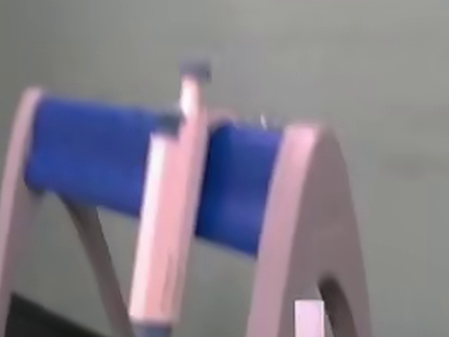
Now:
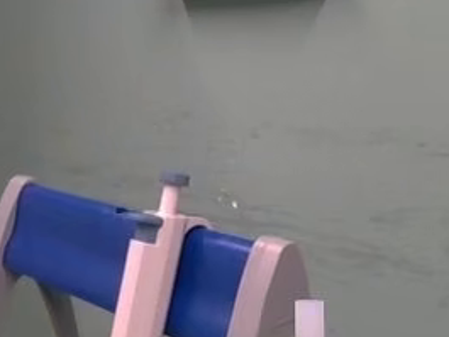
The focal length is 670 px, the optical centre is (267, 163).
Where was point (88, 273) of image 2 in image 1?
[111, 180]
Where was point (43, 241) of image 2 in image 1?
[63, 153]
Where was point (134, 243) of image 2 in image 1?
[156, 141]
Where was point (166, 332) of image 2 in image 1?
[197, 233]
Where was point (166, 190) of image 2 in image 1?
[186, 82]
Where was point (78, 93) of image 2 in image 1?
[95, 16]
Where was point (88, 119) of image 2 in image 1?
[107, 41]
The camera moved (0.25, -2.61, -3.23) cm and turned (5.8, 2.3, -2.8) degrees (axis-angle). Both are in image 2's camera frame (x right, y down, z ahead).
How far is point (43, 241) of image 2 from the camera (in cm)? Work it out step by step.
In image 1: (63, 153)
Lens distortion: small
Corrected for the turn = (63, 153) rotated by (-5.8, -2.3, 2.8) degrees = (32, 210)
Shift in y = 210 − 241 = -31 px
Pixels from centre = 210 − 163 = 47 px
Depth = (focal length × move down − pixels from centre × move ahead) / shift = (670 × (-2.61) − 47 × (-3.23)) / (-31) = (-1748.7 − (-151.81)) / (-31) = -1596.89 / (-31) = 51.5 cm
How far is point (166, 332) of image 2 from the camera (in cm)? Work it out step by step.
In image 1: (197, 233)
Lens distortion: small
Corrected for the turn = (197, 233) rotated by (-5.8, -2.3, 2.8) degrees = (163, 299)
Shift in y = 299 − 332 = -33 px
Pixels from centre = 299 − 163 = 136 px
Depth = (focal length × move down − pixels from centre × move ahead) / shift = (670 × (-2.61) − 136 × (-3.23)) / (-33) = (-1748.7 − (-439.28)) / (-33) = -1309.42 / (-33) = 39.7 cm
